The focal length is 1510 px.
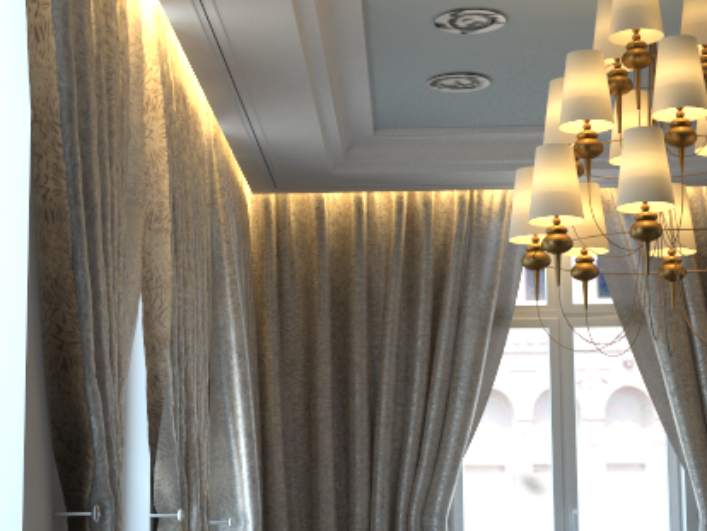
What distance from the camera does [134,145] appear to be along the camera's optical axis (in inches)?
299

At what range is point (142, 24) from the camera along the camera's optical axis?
8257 millimetres

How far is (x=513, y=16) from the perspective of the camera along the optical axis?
8920 mm

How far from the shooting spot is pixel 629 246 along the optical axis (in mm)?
12252

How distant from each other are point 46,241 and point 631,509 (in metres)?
13.8

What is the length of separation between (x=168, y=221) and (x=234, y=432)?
3029mm

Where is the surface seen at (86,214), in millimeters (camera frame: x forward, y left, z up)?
(6205, 1096, 209)

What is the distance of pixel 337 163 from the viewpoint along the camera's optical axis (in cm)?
1162

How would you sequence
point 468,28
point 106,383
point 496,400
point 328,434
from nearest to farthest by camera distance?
point 106,383
point 468,28
point 328,434
point 496,400

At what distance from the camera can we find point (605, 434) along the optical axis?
18.8m

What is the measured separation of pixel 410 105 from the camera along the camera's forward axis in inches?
424

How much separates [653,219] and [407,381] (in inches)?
224

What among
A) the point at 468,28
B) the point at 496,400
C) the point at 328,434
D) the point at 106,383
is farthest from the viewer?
the point at 496,400

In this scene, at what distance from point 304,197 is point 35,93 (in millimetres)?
6662

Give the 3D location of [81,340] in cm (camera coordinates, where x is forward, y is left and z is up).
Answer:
(608, 110, -30)

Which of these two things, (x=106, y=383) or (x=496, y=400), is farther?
(x=496, y=400)

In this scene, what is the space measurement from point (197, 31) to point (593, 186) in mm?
2318

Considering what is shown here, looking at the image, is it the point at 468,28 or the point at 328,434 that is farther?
the point at 328,434

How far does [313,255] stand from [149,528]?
4.22 m

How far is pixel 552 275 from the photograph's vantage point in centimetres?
1268

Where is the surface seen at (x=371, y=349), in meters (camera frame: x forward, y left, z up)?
(12.38, -0.15, -0.69)

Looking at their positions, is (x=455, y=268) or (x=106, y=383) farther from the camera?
(x=455, y=268)

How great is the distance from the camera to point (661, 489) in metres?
18.7
